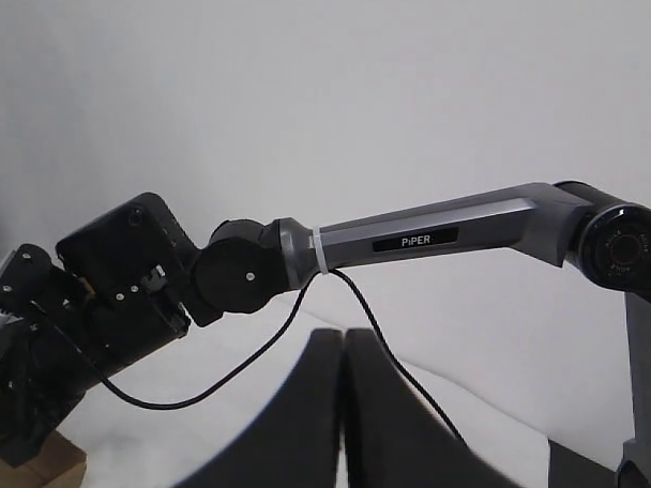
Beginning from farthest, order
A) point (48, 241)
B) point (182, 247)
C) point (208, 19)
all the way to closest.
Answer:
point (48, 241) → point (208, 19) → point (182, 247)

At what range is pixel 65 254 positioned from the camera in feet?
1.170

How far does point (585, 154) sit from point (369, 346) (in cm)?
64.9

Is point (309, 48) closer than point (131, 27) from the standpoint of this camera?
Yes

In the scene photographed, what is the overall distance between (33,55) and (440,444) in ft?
4.029

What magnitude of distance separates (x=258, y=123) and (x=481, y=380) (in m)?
0.545

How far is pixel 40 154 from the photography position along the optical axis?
44.37 inches

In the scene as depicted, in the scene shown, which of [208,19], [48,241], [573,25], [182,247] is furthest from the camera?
[48,241]

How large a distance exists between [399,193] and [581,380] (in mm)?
367

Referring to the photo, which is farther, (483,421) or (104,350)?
(483,421)

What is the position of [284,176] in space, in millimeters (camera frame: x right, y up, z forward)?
(-69, 115, 884)

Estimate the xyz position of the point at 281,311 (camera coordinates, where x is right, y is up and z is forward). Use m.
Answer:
(-0.077, -0.117, 0.920)

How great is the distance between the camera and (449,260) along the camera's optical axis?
799 millimetres

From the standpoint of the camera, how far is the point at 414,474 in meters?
0.066

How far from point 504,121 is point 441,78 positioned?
104mm

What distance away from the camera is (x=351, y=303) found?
35.77 inches

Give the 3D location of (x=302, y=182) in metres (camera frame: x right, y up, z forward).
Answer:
(-0.038, 0.102, 0.871)

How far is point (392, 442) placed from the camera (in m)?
0.074

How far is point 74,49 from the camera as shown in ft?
3.322

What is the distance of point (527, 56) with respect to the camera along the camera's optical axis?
2.159 ft

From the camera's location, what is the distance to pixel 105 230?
0.351 meters

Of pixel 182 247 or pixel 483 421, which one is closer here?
pixel 182 247

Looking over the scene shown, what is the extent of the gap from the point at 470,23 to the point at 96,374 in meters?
0.596
